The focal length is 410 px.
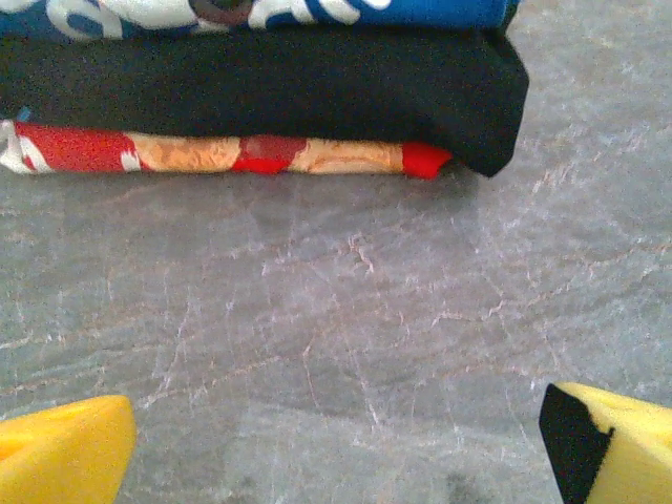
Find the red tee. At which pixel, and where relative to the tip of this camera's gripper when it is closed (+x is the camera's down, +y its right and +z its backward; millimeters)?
(222,153), offset (-84, -55, -110)

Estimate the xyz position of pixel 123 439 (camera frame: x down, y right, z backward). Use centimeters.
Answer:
(4.1, -4.6, -9.1)

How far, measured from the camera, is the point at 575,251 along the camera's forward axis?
0.185 m

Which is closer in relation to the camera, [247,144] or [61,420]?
[61,420]

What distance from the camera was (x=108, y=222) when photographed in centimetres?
21.3

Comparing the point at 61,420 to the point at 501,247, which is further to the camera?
the point at 501,247

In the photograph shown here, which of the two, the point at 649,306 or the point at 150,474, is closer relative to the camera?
the point at 150,474

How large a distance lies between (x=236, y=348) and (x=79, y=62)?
0.138 metres

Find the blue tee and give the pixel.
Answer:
(252, 11)

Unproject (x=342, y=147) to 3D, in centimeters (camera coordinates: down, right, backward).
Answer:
(-5.1, 0.6, -20.0)

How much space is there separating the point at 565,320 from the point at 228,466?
0.462ft

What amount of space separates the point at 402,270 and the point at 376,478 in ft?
0.277

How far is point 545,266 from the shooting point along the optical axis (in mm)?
182

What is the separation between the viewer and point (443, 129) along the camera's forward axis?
0.172 metres

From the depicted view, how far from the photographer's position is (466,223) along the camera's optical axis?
0.198 meters

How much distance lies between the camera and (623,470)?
6.9cm

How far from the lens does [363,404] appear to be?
0.152 metres

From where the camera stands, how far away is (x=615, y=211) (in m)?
0.197

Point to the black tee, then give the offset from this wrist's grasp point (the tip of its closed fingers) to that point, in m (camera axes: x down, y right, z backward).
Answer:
[273,89], offset (-0.103, -0.025, -0.080)

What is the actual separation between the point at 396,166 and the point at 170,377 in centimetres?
14.1
